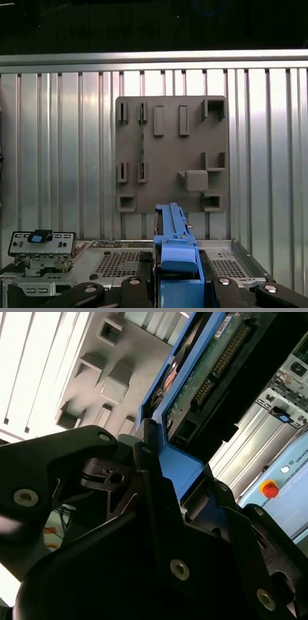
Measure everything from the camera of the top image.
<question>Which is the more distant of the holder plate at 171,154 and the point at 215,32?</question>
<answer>the point at 215,32</answer>
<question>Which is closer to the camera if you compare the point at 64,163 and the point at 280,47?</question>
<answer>the point at 64,163</answer>
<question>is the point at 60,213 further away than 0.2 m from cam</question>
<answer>yes</answer>
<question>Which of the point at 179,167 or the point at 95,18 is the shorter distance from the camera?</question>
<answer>the point at 179,167</answer>
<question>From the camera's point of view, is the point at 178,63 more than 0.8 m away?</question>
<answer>no</answer>
